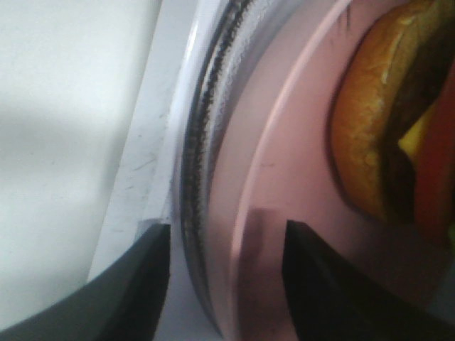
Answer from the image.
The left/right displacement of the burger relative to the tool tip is 6.5 cm right.
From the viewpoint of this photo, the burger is 14.0 cm away.
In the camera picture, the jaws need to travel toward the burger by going up.
